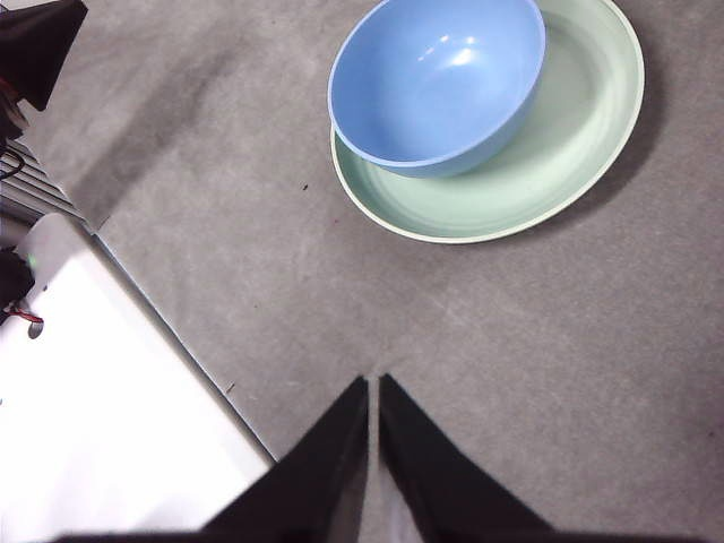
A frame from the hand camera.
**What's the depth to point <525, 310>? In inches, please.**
Roughly 11.8 in from the viewpoint.

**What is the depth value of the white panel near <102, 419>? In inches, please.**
The camera is 15.5 in from the white panel near <102, 419>.

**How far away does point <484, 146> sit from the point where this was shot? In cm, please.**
Somewhere near 28.7 cm.

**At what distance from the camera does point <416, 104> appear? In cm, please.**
Looks like 36.2 cm.

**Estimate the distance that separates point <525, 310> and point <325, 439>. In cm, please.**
They're about 23.1 cm apart.

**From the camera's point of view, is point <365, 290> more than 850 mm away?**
no

